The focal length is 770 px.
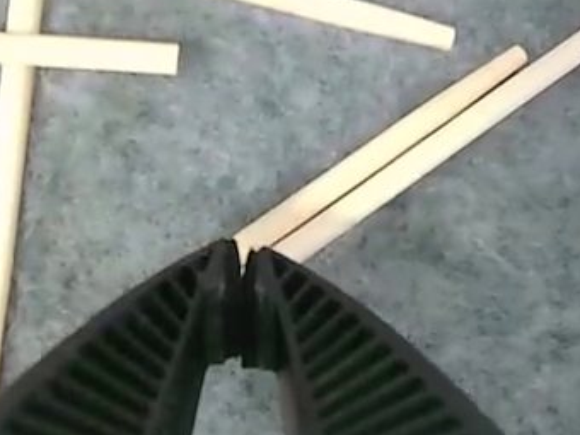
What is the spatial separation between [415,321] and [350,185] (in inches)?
1.18

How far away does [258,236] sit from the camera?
0.147m

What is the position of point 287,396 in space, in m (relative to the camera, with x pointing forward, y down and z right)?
(0.105, 0.023, 0.000)

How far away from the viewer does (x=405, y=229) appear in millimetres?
155

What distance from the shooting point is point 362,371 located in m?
0.101

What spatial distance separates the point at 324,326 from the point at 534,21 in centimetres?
8.8

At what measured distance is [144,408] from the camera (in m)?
0.095

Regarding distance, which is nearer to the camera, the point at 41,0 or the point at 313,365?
the point at 313,365

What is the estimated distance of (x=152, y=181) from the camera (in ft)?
0.485

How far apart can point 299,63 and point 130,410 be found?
81mm

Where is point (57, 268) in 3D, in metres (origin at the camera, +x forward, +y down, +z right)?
(0.145, 0.009, -0.043)

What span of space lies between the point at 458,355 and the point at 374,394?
64 mm

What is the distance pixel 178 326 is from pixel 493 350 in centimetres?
7.4

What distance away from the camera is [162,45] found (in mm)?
145

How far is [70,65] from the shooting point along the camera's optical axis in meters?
0.142

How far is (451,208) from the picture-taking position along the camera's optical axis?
156mm

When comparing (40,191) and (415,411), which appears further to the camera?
(40,191)

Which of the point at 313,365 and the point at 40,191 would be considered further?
the point at 40,191

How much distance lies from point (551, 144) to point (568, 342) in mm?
40

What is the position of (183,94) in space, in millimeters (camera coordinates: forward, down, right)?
(149, -24, -21)

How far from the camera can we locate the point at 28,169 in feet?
0.473
